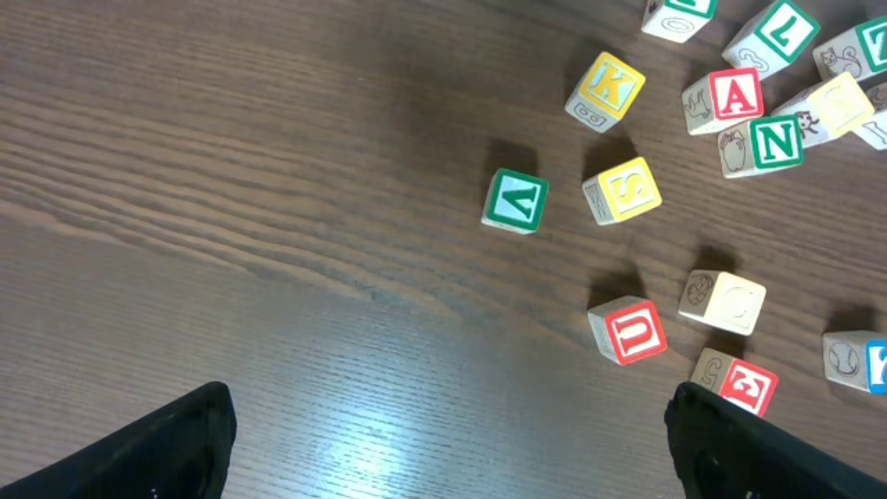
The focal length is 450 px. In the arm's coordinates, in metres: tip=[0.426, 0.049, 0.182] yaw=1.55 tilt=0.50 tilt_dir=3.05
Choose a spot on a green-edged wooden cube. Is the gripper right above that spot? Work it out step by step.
Green-edged wooden cube: at (519, 191)
Where the gripper would land: (434, 318)
Gap right in the image ≈ 0.046 m
Gap up in the image ≈ 0.075 m
Image right, in the arm's axes = (cos(yaw), sin(yaw)) = (cos(1.55), sin(1.55)) = (0.021, 1.000)
Image up, in the arm's axes = (-sin(yaw), cos(yaw)) = (-1.000, 0.021)
Move = gap right × image right + gap up × image up = 0.046 × (0.021, 1.000) + 0.075 × (-1.000, 0.021) = (-0.074, 0.048) m
Target = tip + move = (0.426, 0.049) + (-0.074, 0.048) = (0.352, 0.097) m
Distance to move = √((-0.074)² + 0.048²) = 0.088 m
Lined up (within 0.02 m)? 0.088 ≥ 0.02, so no
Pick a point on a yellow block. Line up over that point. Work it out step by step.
Yellow block: at (611, 85)
Where the gripper would land: (434, 318)
Gap right in the image ≈ 0.101 m
Gap up in the image ≈ 0.138 m
Image right, in the arm's axes = (cos(yaw), sin(yaw)) = (cos(1.55), sin(1.55)) = (0.021, 1.000)
Image up, in the arm's axes = (-sin(yaw), cos(yaw)) = (-1.000, 0.021)
Move = gap right × image right + gap up × image up = 0.101 × (0.021, 1.000) + 0.138 × (-1.000, 0.021) = (-0.136, 0.104) m
Target = tip + move = (0.426, 0.049) + (-0.136, 0.104) = (0.290, 0.153) m
Distance to move = √((-0.136)² + 0.104²) = 0.171 m
Lined up before moving (within 0.02 m)? 0.171 ≥ 0.02, so no
